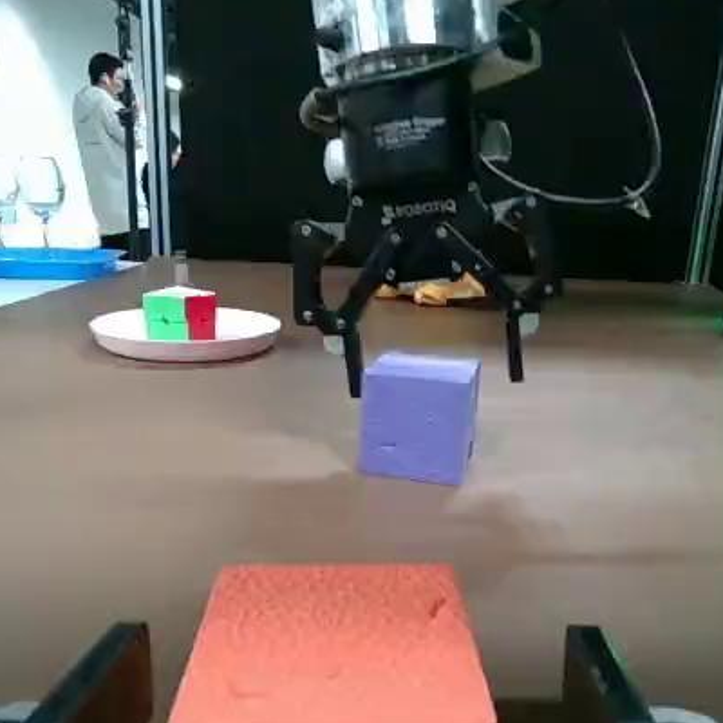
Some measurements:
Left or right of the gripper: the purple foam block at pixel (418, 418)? right
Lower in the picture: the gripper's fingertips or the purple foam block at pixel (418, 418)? the gripper's fingertips
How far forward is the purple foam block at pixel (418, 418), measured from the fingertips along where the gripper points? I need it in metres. 0.238
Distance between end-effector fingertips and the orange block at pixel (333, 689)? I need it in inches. 0.8
